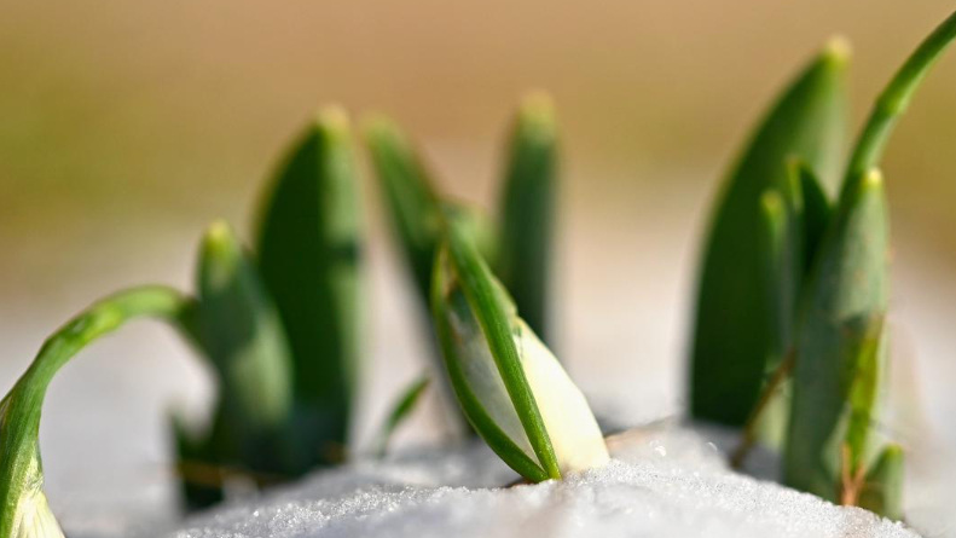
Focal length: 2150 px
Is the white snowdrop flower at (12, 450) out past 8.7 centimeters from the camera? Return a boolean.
True

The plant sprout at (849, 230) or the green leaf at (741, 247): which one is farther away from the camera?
green leaf

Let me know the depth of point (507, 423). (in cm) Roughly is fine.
18

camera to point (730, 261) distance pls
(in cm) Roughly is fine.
23

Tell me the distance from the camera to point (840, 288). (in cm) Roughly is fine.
20

